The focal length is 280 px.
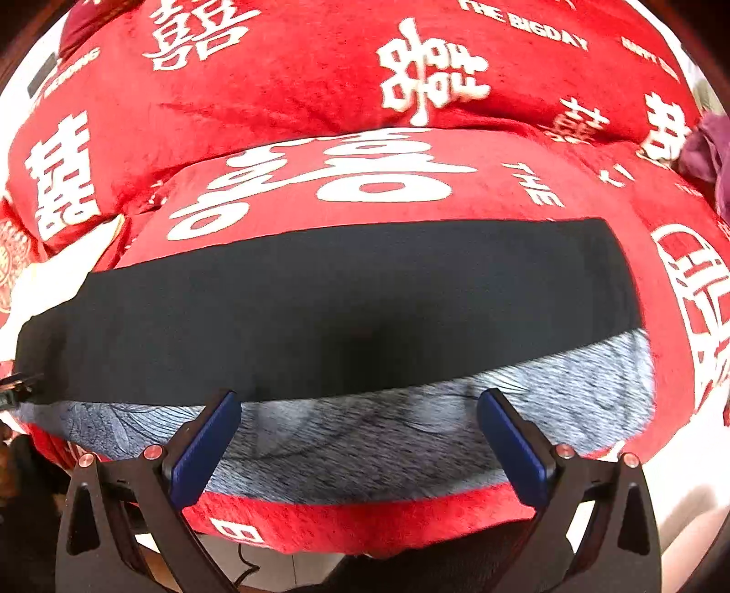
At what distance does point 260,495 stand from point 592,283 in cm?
22.5

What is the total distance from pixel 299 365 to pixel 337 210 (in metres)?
0.144

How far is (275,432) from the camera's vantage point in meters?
0.125

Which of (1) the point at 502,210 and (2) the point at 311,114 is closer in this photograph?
(1) the point at 502,210

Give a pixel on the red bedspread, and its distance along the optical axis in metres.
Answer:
(319, 77), 0.317 metres

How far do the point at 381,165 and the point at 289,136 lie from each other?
0.226m

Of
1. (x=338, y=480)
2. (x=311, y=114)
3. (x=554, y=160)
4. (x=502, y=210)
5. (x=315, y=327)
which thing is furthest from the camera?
(x=311, y=114)

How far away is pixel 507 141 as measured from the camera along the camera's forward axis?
0.329 metres

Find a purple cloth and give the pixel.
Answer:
(706, 146)

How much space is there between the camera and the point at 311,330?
5.77 inches

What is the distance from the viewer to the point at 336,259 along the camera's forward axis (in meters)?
0.166

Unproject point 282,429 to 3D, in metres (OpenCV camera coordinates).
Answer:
(-0.037, 0.058, 0.125)

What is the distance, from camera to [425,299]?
147 millimetres

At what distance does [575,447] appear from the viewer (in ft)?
0.332

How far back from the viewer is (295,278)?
0.536ft

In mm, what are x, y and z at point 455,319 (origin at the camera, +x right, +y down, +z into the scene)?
(50, 5, 139)

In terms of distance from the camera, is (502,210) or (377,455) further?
(502,210)

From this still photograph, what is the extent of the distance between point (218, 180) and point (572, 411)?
0.496m

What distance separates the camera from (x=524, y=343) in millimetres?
126
